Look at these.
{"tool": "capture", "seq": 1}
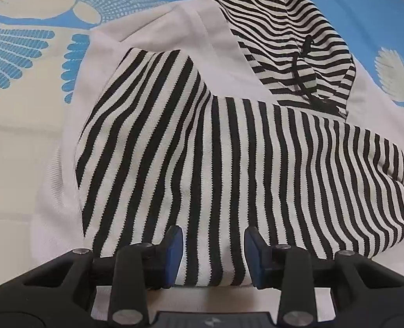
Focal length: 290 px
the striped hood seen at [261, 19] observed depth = 14 in.
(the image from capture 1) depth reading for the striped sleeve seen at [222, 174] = 9 in.
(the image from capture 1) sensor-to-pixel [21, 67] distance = 10 in.
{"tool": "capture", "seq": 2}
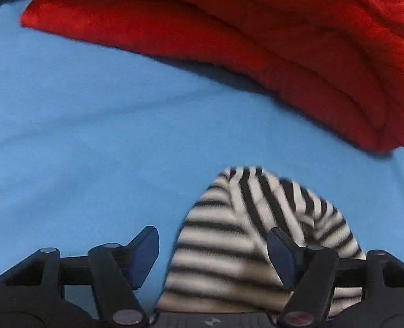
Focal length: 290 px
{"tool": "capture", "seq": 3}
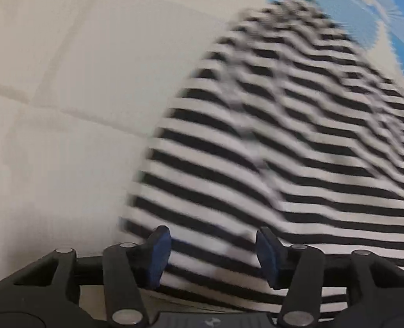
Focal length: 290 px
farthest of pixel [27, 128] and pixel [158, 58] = Pixel [158, 58].
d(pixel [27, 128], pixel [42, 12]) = 4 in.
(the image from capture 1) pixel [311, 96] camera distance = 12 in.
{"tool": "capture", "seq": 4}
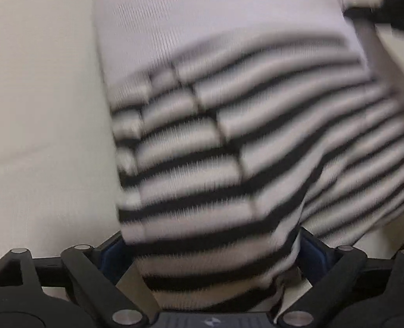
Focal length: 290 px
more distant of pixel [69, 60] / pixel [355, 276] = Pixel [69, 60].
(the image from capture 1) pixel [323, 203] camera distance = 10 in.
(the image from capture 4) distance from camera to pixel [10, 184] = 6 in.
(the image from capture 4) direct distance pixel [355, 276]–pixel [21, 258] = 4 in.
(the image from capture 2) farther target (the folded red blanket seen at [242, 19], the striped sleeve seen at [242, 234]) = The folded red blanket.
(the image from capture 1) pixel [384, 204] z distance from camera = 10 in.
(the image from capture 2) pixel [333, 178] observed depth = 12 in.
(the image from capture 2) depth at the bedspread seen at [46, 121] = 9 in.
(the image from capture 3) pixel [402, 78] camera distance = 15 in.
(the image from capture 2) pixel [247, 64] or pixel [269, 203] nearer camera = Pixel [269, 203].
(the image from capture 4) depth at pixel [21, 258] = 3 in.
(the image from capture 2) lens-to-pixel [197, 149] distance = 10 in.
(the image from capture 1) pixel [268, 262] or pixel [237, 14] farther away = Pixel [237, 14].
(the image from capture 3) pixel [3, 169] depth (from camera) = 7 in.
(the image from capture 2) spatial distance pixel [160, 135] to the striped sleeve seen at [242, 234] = 5 in.
